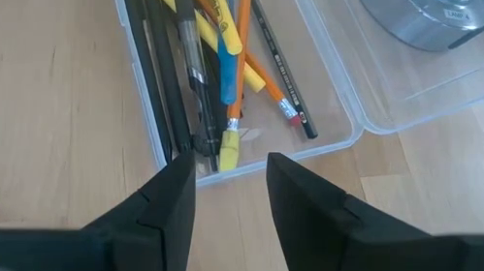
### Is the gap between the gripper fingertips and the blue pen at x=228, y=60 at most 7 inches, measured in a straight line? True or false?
true

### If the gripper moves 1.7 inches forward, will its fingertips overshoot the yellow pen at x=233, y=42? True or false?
false

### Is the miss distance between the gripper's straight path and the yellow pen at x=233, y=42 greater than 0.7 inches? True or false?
true

